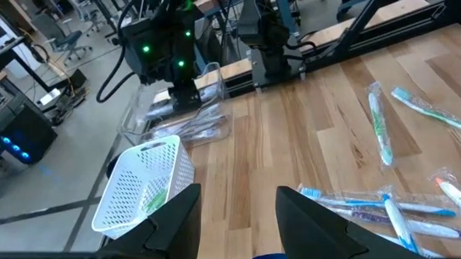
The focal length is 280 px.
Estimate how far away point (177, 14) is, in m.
0.444
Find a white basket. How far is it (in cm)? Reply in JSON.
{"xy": [154, 168], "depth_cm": 59.8}
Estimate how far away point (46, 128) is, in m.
3.358
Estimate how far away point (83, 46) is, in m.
5.696
